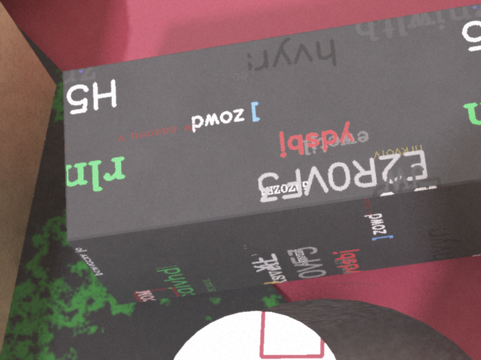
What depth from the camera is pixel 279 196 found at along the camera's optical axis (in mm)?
502

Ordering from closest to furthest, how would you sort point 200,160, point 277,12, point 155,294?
1. point 200,160
2. point 155,294
3. point 277,12

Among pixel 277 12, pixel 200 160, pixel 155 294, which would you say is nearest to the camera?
pixel 200 160

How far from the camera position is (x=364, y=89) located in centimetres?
51.3

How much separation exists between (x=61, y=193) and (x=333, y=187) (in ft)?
0.494

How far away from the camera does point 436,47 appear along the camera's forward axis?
1.687ft

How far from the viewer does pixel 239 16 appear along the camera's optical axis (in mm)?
625

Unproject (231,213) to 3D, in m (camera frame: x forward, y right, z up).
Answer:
(0.503, -0.003, -0.012)

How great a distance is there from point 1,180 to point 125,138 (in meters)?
0.073

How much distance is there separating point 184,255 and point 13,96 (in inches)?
4.16

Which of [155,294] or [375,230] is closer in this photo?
[375,230]

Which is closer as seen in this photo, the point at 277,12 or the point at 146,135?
the point at 146,135

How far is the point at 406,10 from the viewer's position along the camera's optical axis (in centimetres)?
61.0

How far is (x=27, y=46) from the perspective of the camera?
23.24 inches

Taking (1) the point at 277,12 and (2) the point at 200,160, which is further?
(1) the point at 277,12

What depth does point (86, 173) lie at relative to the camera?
52.1cm

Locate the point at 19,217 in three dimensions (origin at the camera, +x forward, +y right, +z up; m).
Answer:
(0.591, -0.092, -0.016)

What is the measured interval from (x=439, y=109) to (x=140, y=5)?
7.25 inches

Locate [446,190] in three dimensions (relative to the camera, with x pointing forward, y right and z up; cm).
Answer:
(49.6, 7.2, -0.4)

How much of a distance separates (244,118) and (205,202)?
3.5 cm

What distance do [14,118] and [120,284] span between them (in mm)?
85

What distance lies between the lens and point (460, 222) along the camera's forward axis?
0.523m

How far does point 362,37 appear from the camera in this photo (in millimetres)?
522
